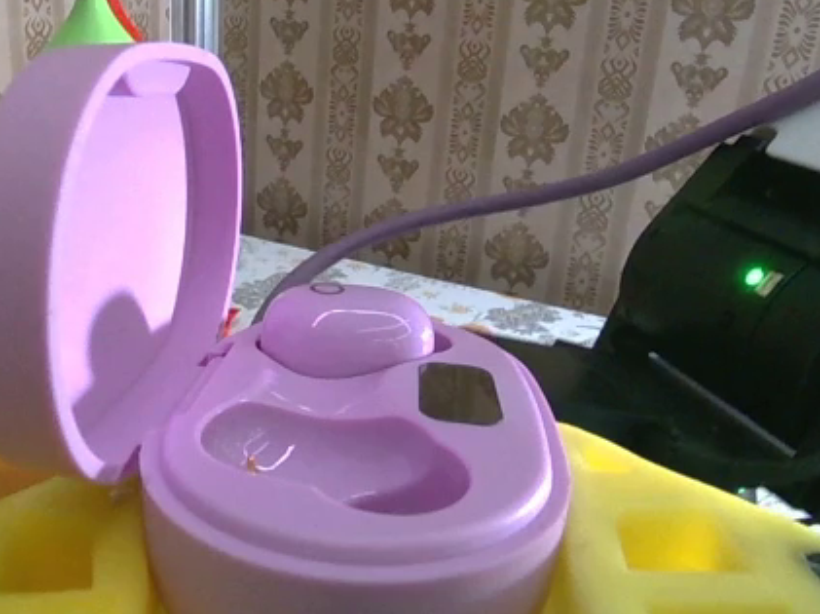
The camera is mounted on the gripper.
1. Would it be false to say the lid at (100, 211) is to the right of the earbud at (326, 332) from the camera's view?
yes
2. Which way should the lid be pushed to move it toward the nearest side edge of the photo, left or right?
left
